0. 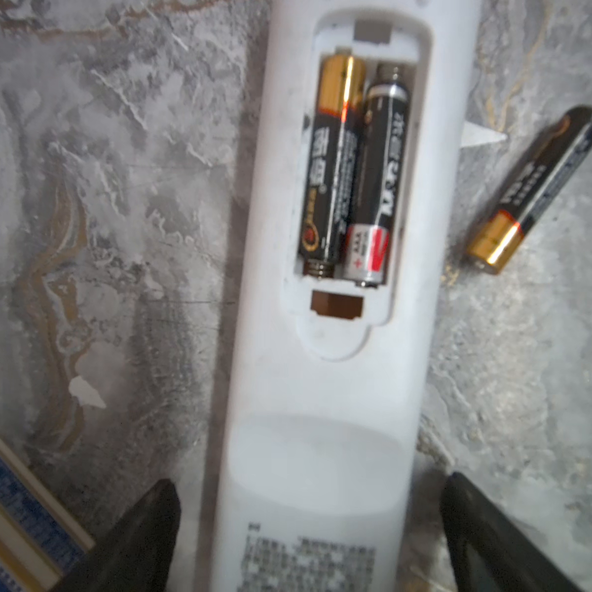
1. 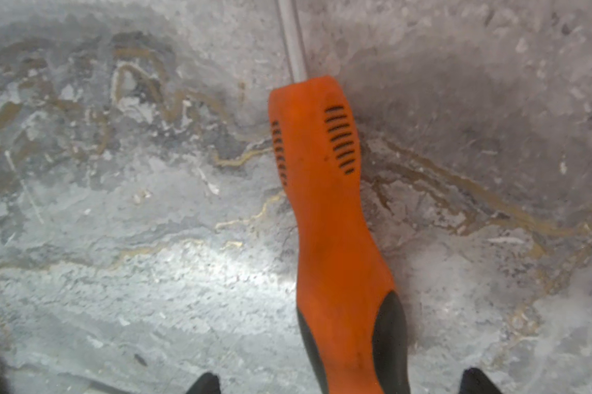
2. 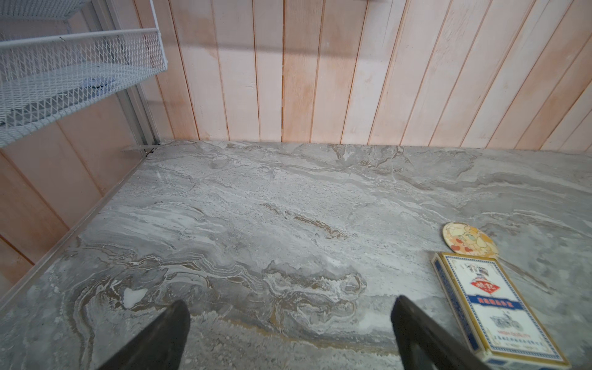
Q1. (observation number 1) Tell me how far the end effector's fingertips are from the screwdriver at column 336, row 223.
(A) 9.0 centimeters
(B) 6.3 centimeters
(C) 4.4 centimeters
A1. (C) 4.4 centimeters

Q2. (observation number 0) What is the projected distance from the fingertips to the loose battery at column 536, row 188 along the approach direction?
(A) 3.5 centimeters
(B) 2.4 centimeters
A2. (B) 2.4 centimeters

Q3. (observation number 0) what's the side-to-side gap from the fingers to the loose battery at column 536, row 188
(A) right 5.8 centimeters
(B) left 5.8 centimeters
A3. (A) right 5.8 centimeters

